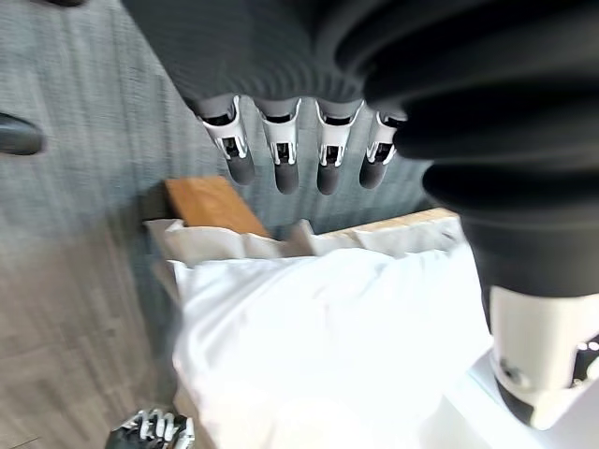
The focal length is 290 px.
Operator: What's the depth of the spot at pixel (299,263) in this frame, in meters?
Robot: 0.362 meters
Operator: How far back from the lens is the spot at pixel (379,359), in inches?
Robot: 14.8 inches
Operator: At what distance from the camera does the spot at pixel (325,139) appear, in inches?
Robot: 5.7 inches
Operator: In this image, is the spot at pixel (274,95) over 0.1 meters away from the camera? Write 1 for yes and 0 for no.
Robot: 0
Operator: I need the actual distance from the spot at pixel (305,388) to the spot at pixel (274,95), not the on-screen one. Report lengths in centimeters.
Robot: 34.2 centimeters
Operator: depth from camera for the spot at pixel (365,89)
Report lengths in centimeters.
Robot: 7.1 centimeters
